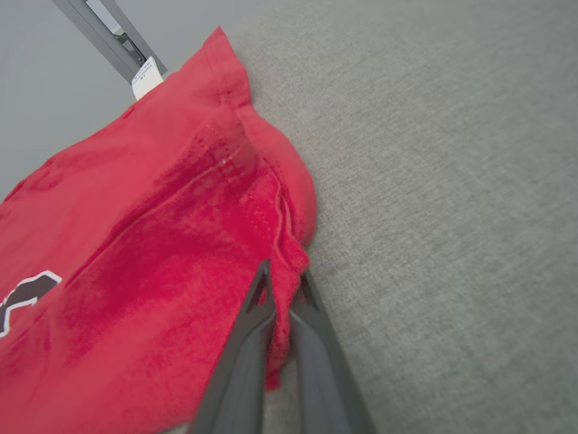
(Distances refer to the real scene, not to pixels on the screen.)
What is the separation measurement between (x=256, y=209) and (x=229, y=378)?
0.068m

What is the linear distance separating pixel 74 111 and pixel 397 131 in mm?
620

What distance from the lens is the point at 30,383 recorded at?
115 millimetres

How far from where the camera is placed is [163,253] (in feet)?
0.388

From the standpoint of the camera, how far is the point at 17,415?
0.108 metres

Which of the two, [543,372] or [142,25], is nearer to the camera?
[543,372]

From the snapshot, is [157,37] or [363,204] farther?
[157,37]

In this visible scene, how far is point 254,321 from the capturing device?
74 mm

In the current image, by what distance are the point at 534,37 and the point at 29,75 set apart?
660mm

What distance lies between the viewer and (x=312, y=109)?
5.76 inches

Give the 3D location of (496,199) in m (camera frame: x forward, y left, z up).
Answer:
(0.091, -0.062, 0.005)

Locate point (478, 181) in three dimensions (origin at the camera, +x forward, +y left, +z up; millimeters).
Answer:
(96, -60, 11)

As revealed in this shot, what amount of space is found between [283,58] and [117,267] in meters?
0.151

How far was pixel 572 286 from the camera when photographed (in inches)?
2.89

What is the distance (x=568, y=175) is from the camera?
0.088 meters

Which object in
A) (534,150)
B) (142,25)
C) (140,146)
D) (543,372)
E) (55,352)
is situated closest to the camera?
(543,372)

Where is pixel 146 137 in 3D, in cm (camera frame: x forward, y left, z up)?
(18.1, 8.7, 4.8)

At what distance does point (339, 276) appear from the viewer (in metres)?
0.096

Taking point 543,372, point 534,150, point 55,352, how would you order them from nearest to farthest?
point 543,372 < point 534,150 < point 55,352

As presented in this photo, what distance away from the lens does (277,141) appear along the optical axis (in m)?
0.128

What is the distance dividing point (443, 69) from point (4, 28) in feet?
2.068

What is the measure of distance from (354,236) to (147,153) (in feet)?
0.436

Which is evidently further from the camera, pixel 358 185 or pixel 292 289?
pixel 358 185
